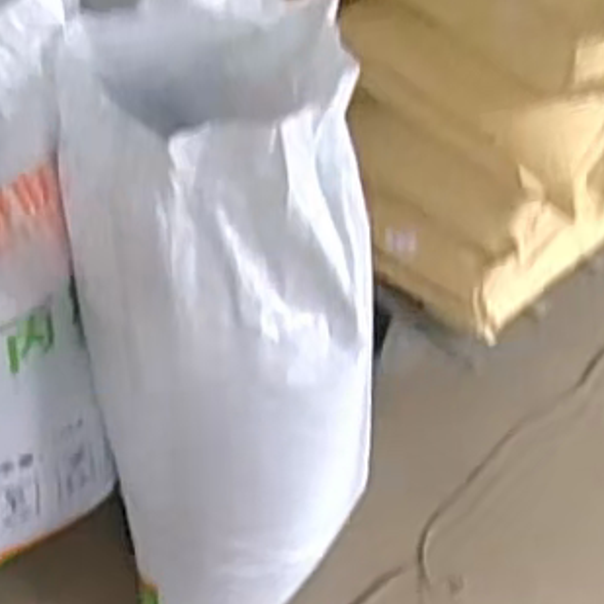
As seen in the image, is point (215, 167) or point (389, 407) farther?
point (389, 407)

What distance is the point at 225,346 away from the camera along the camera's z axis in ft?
4.005

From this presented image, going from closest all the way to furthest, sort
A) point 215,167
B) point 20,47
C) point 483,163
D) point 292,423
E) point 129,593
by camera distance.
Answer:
point 215,167, point 20,47, point 292,423, point 129,593, point 483,163

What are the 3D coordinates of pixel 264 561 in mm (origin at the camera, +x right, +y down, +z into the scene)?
(-49, 343, 1467)

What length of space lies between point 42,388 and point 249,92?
1.379 ft

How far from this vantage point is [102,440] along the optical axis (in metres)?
1.439

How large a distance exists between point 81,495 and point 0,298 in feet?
1.176

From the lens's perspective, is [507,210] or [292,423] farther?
[507,210]

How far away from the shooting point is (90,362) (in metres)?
1.345

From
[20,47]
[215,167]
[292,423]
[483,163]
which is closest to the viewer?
[215,167]

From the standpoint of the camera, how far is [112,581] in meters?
1.507

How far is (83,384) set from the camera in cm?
137.2

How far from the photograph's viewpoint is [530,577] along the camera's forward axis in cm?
165.1

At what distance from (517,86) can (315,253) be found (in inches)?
22.74

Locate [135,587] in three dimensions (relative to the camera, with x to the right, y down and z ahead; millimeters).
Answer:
(-227, 390, 1505)

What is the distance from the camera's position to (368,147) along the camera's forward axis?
1.770m

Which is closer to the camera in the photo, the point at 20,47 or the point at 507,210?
the point at 20,47

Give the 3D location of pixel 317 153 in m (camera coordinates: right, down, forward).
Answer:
(0.014, -0.146, 1.138)

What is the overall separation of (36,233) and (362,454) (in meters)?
0.535

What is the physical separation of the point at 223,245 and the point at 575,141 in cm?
68.4

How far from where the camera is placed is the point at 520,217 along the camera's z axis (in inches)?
68.57

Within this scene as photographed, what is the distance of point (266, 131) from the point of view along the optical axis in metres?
1.078

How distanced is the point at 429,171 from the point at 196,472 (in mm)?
646
